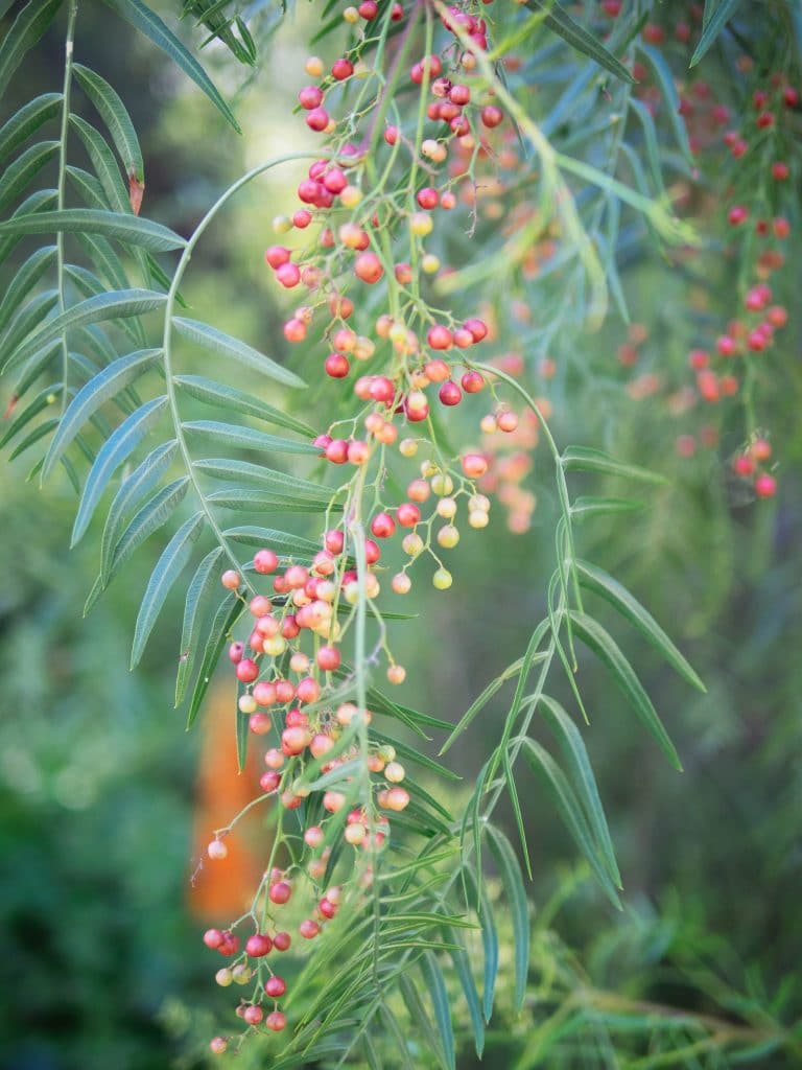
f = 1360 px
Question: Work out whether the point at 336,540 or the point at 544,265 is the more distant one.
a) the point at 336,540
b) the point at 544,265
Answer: b) the point at 544,265

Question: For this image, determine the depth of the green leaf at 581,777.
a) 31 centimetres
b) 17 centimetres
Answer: a) 31 centimetres

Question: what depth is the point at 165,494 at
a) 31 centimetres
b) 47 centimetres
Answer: a) 31 centimetres

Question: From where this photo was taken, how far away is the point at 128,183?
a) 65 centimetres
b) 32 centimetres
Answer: b) 32 centimetres

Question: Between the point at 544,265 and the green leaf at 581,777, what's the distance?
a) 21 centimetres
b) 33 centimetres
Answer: a) 21 centimetres

